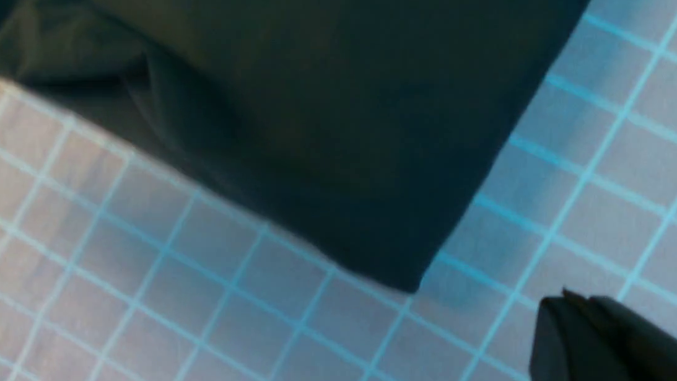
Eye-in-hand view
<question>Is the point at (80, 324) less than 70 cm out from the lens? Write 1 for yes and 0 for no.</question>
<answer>1</answer>
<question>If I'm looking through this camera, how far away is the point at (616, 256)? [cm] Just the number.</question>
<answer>29.6</answer>
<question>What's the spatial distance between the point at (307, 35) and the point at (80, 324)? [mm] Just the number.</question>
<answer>227</answer>
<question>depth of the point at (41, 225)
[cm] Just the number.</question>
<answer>36.8</answer>
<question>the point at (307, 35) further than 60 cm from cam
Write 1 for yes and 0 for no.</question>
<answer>0</answer>
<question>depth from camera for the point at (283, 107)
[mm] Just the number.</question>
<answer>329</answer>
